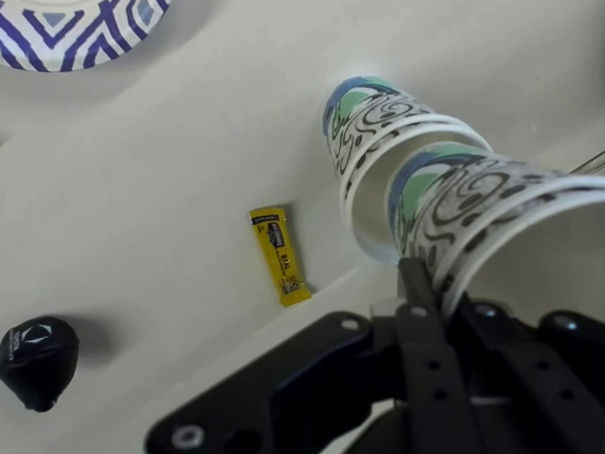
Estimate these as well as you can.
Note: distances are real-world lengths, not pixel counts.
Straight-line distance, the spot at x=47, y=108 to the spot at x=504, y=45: 12 inches.
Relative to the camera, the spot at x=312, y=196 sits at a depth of 16 inches.
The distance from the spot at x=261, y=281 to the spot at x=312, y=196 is 4 inches.
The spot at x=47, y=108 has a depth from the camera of 12 inches.
